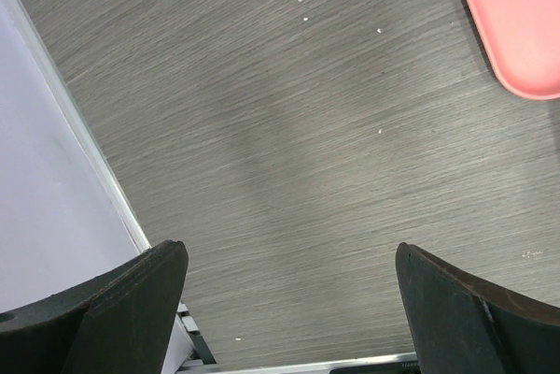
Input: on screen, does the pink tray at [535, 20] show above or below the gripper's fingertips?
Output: Above.
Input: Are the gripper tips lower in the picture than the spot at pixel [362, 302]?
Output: No.
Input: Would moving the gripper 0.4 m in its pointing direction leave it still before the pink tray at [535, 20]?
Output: No.
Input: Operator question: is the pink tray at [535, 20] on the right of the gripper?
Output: Yes.
